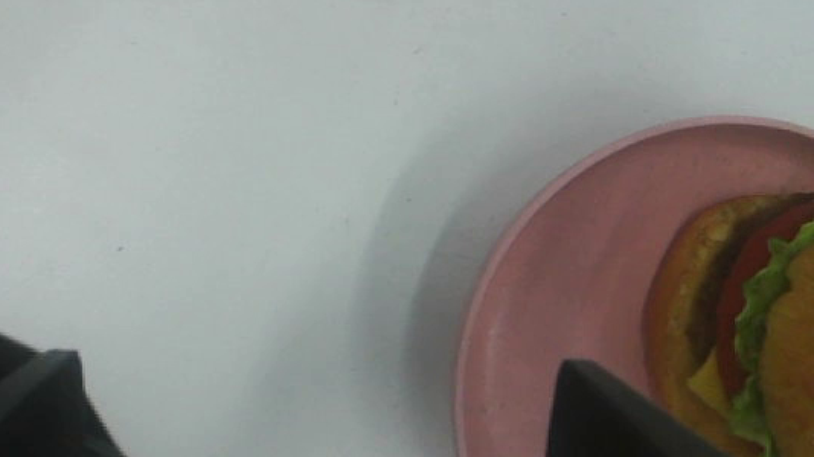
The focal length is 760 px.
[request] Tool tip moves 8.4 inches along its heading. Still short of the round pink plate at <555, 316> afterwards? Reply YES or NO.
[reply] NO.
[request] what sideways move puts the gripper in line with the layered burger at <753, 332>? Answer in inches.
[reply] Right: 4.9 inches.
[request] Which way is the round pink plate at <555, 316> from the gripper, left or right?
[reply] Right.
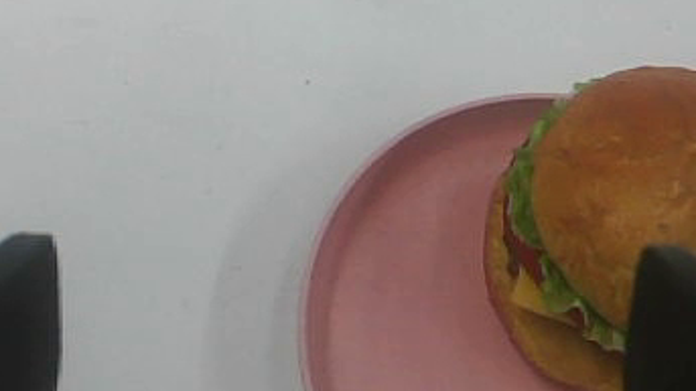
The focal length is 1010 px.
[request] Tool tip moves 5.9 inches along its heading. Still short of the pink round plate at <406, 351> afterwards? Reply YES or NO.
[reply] YES.
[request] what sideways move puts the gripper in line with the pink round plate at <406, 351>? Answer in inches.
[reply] Right: 0.9 inches.
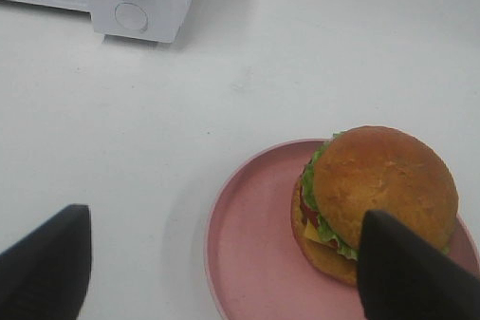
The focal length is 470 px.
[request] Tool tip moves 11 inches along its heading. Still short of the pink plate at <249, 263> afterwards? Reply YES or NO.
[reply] NO.
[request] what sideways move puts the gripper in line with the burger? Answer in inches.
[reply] Right: 3.7 inches.
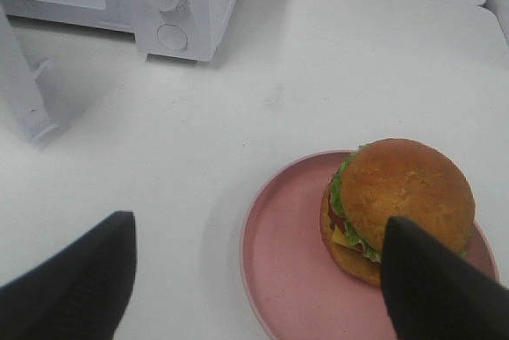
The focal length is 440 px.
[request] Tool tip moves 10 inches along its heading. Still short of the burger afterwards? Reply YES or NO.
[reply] NO.
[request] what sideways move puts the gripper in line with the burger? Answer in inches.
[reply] Right: 3.5 inches.
